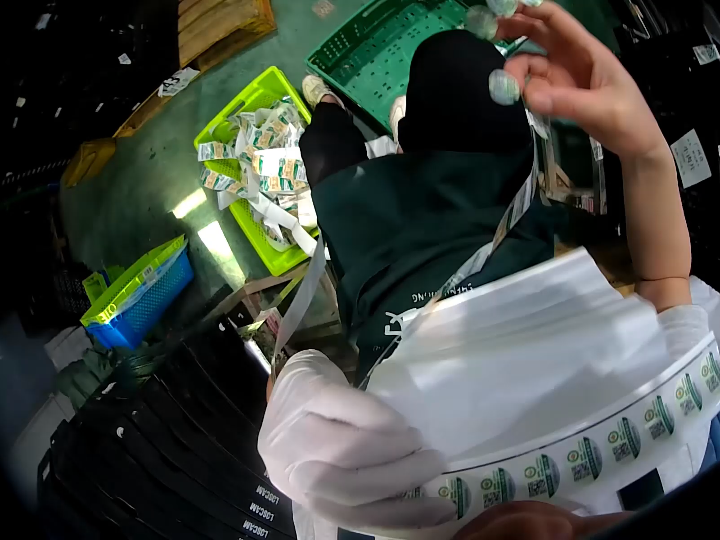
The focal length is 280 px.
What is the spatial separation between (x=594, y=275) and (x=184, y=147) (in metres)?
1.38

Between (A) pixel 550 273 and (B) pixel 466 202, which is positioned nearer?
(A) pixel 550 273

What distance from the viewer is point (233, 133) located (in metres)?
0.85

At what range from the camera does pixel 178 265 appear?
1084mm

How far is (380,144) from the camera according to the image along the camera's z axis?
0.75 meters

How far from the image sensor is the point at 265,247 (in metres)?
0.95

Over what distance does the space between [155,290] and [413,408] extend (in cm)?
119.2

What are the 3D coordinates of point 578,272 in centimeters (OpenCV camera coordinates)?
(20.3, 0.2, 19.9)

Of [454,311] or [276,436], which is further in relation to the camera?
[454,311]

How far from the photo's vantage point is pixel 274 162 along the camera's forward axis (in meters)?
0.76

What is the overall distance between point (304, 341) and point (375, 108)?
36.59 inches

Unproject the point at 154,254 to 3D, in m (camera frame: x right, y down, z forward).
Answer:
(-1.102, -0.083, 1.174)

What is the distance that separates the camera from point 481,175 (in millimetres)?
312

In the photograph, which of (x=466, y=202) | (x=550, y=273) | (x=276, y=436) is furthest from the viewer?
(x=466, y=202)

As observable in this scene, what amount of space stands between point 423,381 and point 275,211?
83.7 cm

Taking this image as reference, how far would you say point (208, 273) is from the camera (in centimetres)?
121.7

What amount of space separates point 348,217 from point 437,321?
0.922 ft

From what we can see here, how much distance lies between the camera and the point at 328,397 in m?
0.10

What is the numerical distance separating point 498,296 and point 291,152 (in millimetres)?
727

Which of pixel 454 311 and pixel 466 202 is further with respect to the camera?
pixel 466 202

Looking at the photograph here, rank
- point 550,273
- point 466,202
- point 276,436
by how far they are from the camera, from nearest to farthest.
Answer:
point 276,436, point 550,273, point 466,202

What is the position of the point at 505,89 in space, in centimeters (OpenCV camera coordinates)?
(8.8, -11.3, 12.8)

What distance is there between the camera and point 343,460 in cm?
9.0
